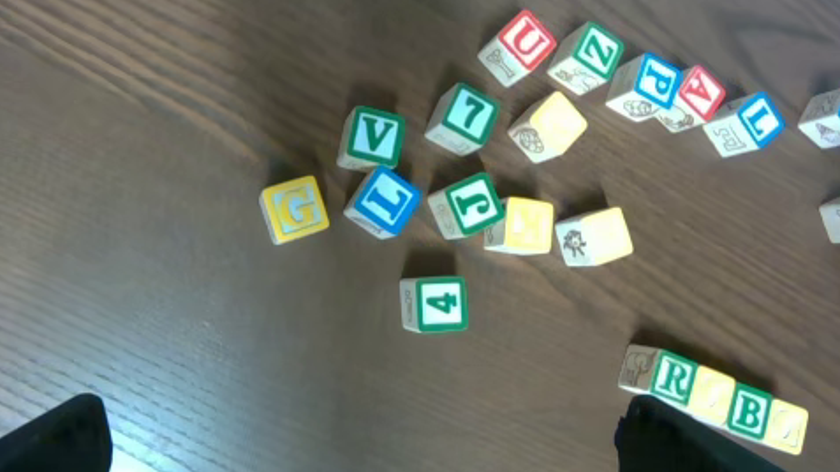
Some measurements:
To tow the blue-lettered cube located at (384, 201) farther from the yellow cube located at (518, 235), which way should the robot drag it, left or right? left
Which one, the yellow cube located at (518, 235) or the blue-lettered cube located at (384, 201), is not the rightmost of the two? the blue-lettered cube
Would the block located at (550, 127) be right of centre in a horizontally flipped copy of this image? no
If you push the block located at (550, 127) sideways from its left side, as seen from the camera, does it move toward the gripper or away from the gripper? away from the gripper
